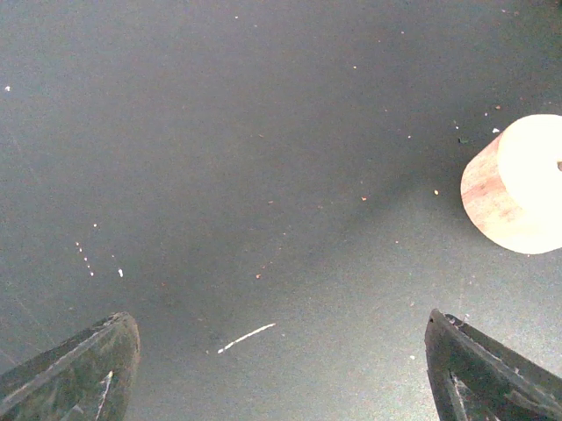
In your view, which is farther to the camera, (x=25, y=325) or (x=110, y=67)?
(x=110, y=67)

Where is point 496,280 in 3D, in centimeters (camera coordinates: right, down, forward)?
(16.2, 5.1, 25.7)

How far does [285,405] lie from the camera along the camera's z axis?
0.224 m

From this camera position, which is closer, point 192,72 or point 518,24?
point 192,72

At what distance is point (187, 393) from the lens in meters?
0.224

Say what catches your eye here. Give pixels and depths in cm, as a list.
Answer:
- counter (263, 132): 29.4 cm

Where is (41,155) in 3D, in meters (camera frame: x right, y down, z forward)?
(-0.198, -0.047, 0.280)

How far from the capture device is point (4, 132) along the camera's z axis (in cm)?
28.6

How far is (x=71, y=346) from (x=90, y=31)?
35.6 cm

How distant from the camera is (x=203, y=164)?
0.924ft

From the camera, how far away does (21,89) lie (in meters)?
0.301

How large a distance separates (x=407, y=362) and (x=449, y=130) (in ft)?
0.650

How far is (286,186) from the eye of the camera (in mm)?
278

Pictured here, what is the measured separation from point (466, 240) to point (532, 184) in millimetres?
61

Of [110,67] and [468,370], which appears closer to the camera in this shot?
[468,370]

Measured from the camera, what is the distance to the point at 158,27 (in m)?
0.331

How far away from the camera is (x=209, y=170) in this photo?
280mm

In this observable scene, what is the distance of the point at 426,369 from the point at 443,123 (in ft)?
0.674
